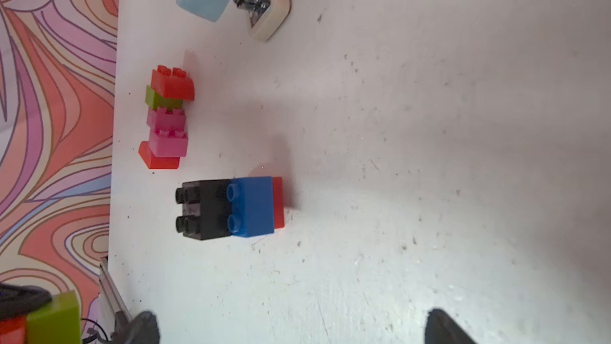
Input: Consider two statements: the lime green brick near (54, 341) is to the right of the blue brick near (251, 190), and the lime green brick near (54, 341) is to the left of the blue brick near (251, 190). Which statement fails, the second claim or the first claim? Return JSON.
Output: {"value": "the first claim"}
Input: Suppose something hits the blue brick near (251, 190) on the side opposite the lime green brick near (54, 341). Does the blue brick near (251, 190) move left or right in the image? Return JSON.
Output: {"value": "left"}
